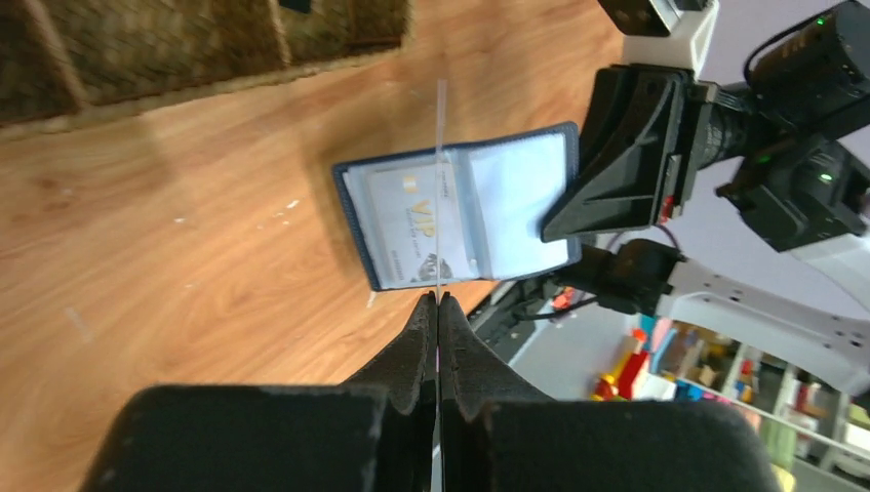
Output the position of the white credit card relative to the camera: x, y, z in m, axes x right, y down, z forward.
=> [-0.023, -0.035, 0.279]
